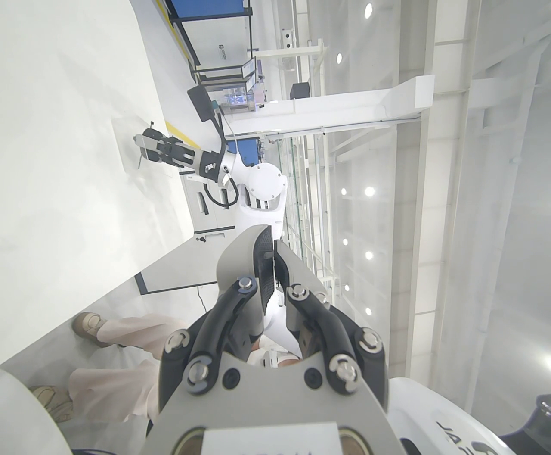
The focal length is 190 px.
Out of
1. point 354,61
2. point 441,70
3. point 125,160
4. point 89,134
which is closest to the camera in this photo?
point 89,134

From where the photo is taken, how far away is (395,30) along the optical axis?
2279 mm

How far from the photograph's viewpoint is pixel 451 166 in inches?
85.81

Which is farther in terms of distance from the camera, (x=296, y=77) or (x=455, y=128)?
(x=296, y=77)

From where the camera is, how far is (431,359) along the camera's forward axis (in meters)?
2.819

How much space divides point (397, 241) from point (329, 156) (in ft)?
7.440

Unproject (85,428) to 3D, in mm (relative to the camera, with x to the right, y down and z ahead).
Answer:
(-719, 791, 757)

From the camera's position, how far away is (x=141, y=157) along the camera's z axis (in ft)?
1.383

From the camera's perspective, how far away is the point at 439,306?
257.5 centimetres

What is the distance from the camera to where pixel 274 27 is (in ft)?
10.726

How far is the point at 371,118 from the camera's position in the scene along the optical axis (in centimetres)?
261.8

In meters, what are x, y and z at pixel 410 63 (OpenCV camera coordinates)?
(1.701, -1.955, 2.264)

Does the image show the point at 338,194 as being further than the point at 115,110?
Yes

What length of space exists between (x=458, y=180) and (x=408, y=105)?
100.9 cm

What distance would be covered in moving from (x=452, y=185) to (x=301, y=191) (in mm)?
2709

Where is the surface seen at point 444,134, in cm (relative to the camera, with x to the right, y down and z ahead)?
(197.1, -104.1, 211.5)

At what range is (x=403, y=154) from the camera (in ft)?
8.440

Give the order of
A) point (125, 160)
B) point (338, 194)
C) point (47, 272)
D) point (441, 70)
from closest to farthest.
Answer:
point (47, 272), point (125, 160), point (441, 70), point (338, 194)

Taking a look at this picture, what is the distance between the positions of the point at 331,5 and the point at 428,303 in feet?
16.320

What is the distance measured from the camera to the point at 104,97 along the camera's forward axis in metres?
0.332

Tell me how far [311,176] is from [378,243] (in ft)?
6.748

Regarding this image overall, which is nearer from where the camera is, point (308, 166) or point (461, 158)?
point (461, 158)

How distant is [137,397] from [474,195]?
3.129m
